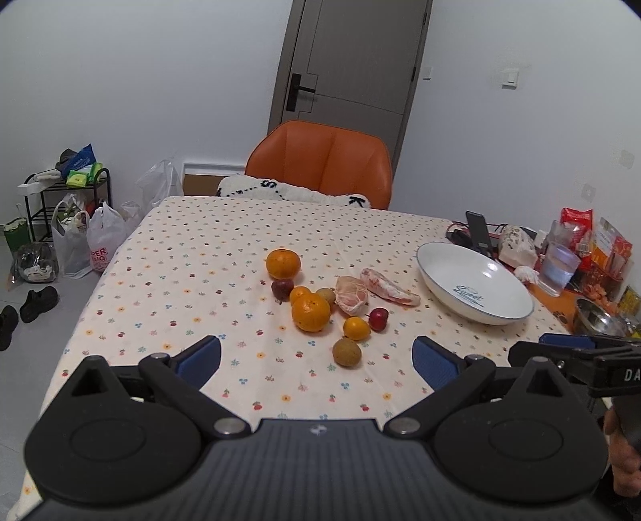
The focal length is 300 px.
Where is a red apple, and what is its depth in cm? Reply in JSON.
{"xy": [377, 319], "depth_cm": 31.7}
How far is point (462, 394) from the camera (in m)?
0.07
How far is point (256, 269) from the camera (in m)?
0.39
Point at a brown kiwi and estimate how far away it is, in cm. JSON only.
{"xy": [347, 352], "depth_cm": 26.5}
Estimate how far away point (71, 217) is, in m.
1.20
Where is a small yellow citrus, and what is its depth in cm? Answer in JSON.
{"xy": [355, 329], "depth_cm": 29.9}
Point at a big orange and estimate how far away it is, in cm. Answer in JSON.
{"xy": [311, 318], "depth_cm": 29.2}
